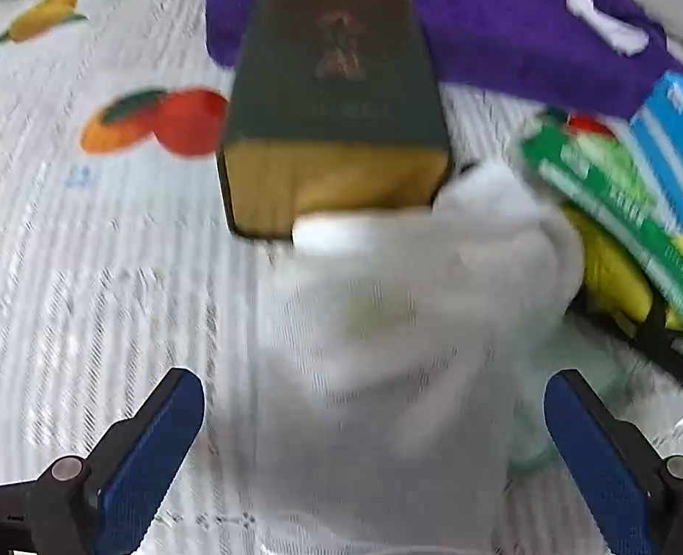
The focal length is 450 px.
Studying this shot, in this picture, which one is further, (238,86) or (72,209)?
(72,209)

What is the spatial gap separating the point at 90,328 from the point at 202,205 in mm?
73

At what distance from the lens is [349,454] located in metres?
0.15

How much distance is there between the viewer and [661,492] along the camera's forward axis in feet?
0.19

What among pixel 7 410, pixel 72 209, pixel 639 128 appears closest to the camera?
pixel 7 410

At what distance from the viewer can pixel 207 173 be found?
0.656 feet

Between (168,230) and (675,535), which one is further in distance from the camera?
(168,230)

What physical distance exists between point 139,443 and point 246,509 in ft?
0.24

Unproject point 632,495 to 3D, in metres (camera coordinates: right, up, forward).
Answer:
(0.052, -0.041, 0.062)

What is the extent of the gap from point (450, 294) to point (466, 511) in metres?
0.08

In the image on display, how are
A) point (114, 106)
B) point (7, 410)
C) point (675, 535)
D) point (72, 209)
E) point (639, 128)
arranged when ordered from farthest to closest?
point (639, 128) → point (114, 106) → point (72, 209) → point (7, 410) → point (675, 535)

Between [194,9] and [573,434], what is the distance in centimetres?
32.1

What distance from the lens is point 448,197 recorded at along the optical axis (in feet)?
0.50

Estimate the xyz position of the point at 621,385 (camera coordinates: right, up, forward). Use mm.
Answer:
(126, -51, 172)

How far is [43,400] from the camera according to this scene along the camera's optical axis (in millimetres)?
144

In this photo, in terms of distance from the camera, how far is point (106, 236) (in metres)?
0.18

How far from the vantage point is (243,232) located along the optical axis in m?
0.18

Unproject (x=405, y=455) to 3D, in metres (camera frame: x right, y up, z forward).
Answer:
(0.022, -0.065, 0.153)

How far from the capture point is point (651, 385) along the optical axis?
173 mm

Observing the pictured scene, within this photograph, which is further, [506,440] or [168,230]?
[168,230]

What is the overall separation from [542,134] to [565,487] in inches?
6.17

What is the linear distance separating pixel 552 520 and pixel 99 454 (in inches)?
6.21

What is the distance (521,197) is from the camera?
158 millimetres
